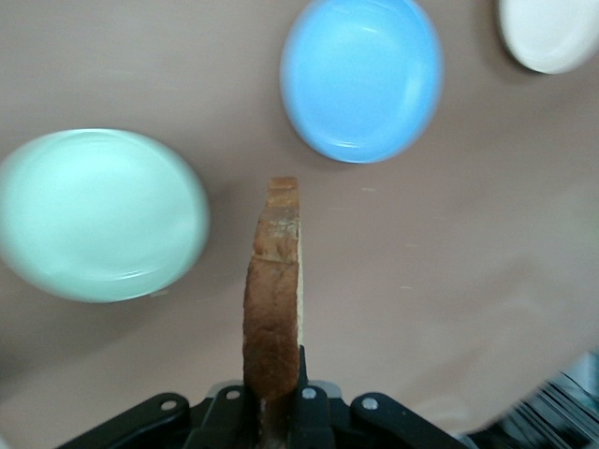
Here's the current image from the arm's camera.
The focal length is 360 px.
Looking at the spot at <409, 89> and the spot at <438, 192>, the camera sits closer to the spot at <409, 89>.
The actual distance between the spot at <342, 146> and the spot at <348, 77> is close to 3.3 inches.
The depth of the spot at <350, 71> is 17.6 inches.
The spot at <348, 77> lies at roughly 17.6 inches from the camera.
